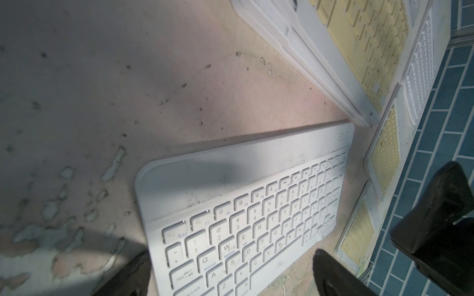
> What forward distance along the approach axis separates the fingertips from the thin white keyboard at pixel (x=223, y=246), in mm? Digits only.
19
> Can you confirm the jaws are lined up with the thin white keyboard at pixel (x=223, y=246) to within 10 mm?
No
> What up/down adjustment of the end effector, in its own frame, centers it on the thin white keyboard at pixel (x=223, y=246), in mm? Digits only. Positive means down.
21
